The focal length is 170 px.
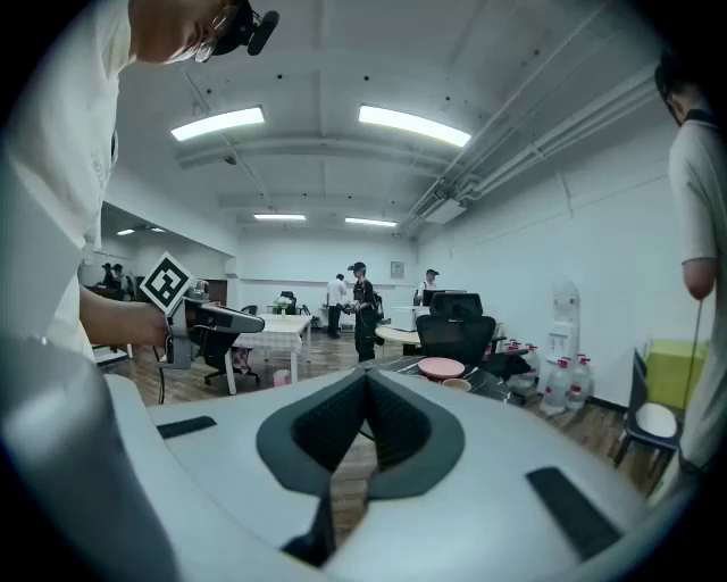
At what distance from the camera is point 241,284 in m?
4.801

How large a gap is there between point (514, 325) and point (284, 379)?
3.044 m

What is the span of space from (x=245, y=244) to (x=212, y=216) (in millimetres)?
1465

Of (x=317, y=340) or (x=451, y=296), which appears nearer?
(x=451, y=296)

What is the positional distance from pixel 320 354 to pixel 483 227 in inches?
150.49

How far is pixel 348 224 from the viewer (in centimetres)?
495.5

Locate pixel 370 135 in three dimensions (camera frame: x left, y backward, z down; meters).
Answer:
(-0.094, -2.155, -2.374)

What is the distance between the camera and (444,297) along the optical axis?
3.356 feet

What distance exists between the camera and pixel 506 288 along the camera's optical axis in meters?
2.201

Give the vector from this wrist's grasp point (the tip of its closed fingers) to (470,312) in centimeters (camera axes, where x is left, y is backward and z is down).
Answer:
(-68.0, -88.1, 9.7)

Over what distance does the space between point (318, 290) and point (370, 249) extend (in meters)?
2.045

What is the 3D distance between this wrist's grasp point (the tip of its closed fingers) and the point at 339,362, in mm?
2897

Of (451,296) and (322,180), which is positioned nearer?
(451,296)

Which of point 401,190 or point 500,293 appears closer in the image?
point 500,293

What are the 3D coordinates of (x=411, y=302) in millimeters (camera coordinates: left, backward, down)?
(-1513, -5412, 466)

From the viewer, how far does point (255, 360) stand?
243.6 centimetres

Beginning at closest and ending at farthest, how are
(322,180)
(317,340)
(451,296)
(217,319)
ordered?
(217,319)
(451,296)
(322,180)
(317,340)

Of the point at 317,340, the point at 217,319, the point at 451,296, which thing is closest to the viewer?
the point at 217,319

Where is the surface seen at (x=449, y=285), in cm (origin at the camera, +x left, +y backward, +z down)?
(-193.4, -370.6, -5.9)

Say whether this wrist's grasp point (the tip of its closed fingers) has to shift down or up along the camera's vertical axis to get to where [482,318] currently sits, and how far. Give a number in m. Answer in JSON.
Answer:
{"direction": "down", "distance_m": 0.136}

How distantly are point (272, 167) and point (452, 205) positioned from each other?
356.1cm

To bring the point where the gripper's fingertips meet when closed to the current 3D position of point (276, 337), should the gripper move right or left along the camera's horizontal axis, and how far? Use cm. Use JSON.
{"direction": "left", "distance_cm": 82.8}

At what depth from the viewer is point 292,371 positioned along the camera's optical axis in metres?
1.556

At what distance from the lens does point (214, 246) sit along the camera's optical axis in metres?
3.600

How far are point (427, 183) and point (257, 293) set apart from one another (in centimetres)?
550.2

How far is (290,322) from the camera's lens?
2.048m

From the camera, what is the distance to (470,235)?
302.4 cm
